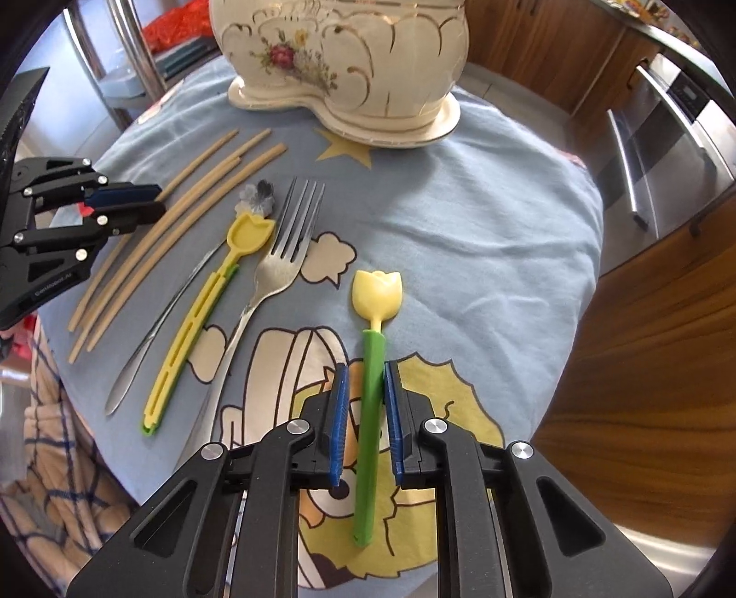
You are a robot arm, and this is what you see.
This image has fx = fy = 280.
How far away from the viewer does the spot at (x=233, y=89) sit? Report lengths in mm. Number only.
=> 161
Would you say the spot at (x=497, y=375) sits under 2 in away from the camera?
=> no
